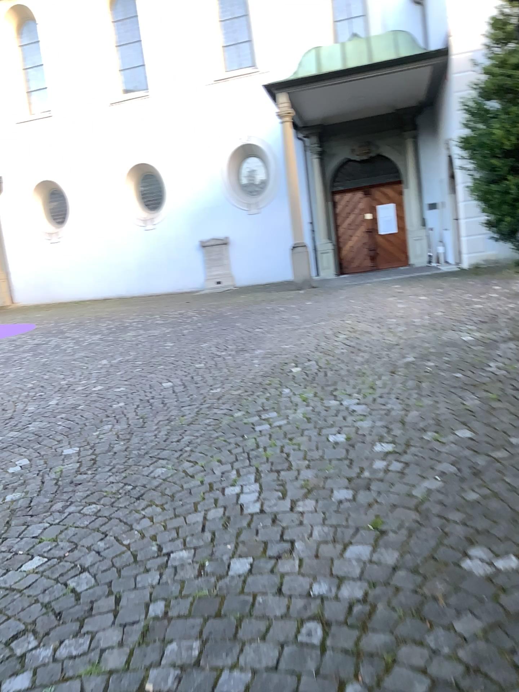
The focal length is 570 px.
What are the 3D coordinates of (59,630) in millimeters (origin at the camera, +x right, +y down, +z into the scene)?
(-683, 1001, 1974)

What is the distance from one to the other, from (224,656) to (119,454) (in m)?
2.12

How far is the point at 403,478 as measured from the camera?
269 centimetres

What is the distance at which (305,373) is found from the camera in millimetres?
4953

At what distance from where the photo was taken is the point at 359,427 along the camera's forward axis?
3.43m

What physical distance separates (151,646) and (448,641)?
0.91 meters

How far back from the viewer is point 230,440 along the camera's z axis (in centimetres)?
356

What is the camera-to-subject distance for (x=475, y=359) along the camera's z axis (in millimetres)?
4469

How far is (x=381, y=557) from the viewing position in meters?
2.09

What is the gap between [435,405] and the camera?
11.8 feet

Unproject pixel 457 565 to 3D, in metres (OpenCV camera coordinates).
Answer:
(0.69, 0.79, 1.99)

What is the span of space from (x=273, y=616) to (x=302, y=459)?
1.26 m

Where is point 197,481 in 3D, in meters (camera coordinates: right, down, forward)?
(-0.32, 0.75, 3.02)

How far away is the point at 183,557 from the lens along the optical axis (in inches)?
90.3

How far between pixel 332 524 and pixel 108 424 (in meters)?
2.51

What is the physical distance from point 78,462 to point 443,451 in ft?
7.26

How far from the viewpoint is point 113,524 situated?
8.84ft

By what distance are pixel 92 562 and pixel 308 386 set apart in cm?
244

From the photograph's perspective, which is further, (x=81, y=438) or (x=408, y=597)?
(x=81, y=438)
